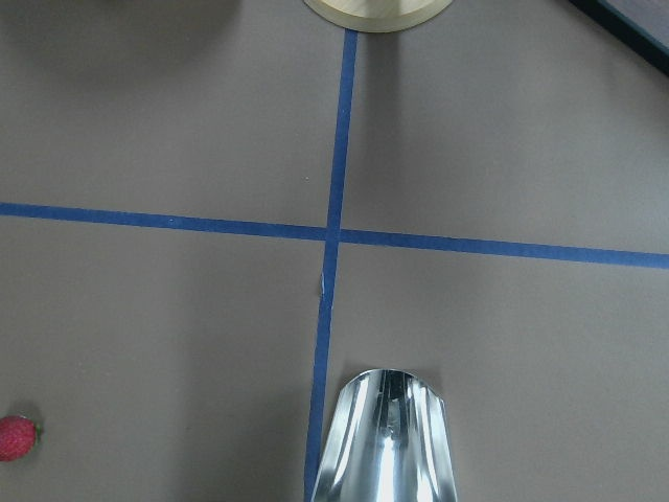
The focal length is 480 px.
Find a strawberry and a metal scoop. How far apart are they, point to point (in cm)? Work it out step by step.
Strawberry: at (19, 433), depth ≈ 33.9 cm
Metal scoop: at (387, 454), depth ≈ 32.4 cm
Difference in the image plane ≈ 25.8 cm
Depth difference = 33.9 - 32.4 = 1.5 cm
Distance = sqrt(difference in the image plane^2 + depth difference^2) = sqrt(25.8^2 + 1.5^2) = 25.8 cm
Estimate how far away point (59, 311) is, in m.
0.36
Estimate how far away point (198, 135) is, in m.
0.37
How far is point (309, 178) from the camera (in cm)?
36.1
